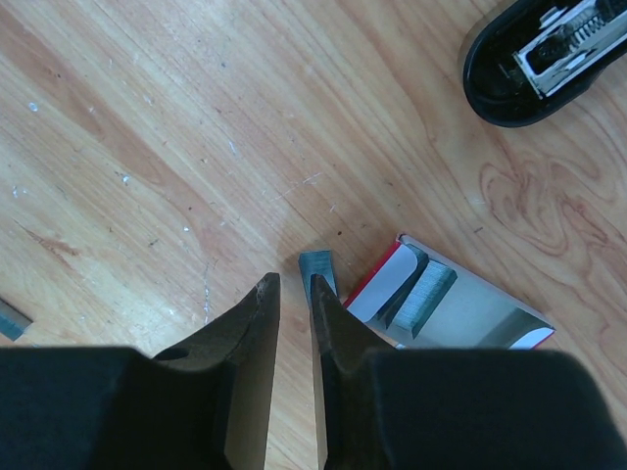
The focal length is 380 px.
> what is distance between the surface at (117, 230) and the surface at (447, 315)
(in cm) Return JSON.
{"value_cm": 14}
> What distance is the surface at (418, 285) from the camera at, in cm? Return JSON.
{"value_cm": 15}
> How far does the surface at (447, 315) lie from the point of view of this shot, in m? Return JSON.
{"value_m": 0.15}
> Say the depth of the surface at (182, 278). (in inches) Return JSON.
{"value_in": 6}
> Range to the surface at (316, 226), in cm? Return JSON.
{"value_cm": 14}
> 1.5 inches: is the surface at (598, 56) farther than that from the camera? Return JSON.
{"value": true}
